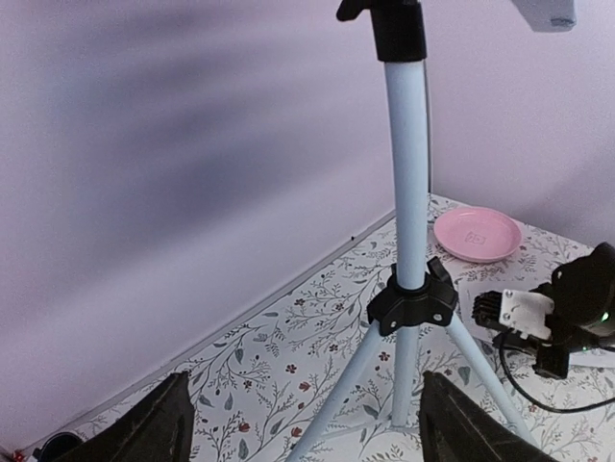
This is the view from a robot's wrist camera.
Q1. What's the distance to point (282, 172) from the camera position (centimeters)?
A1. 56.7

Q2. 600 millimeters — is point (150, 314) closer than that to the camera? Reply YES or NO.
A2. YES

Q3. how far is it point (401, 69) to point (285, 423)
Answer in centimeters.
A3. 42.9

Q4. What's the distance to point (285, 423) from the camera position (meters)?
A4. 0.389

